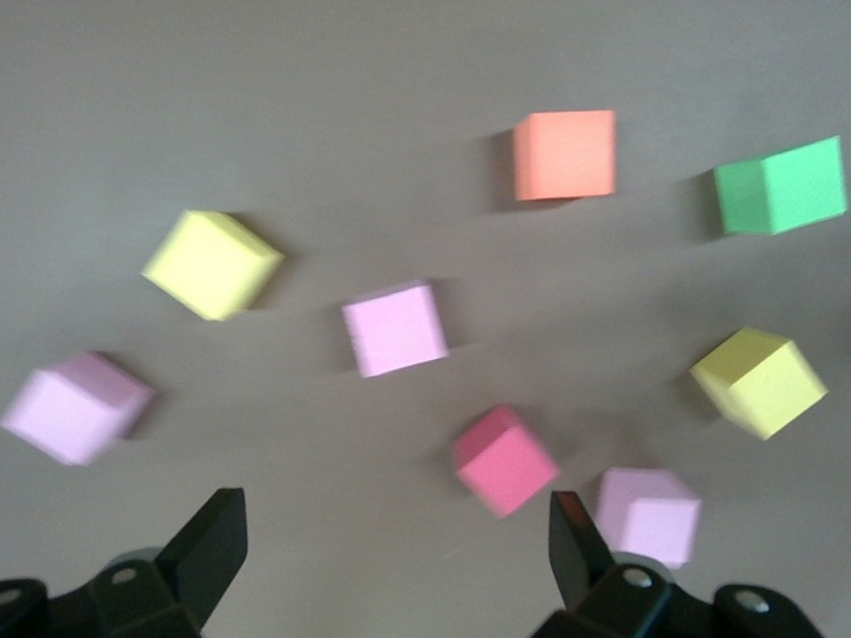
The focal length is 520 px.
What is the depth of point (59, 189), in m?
0.429
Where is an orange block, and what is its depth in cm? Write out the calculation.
Position in the image: (563, 149)
Endpoints: (515, 157), (613, 153)
Apparent size = √((613 - 515)² + (157 - 153)²) = 98 px
Physical size ≈ 7.8 cm
Depth = focal length × physical size / apparent size = 520 × 7.8 / 98 = 41.4 cm
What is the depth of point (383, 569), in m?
0.515
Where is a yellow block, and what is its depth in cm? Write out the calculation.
Position in the image: (758, 378)
Endpoints: (729, 340), (790, 420)
Apparent size = √((790 - 729)² + (420 - 340)²) = 101 px
Physical size ≈ 8.3 cm
Depth = focal length × physical size / apparent size = 520 × 8.3 / 101 = 42.7 cm
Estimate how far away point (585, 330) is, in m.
0.477
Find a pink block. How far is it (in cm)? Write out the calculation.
Position in the image: (503, 464)
Endpoints: (472, 428), (531, 496)
Apparent size = √((531 - 472)² + (496 - 428)²) = 90 px
Physical size ≈ 7.8 cm
Depth = focal length × physical size / apparent size = 520 × 7.8 / 90 = 45.1 cm
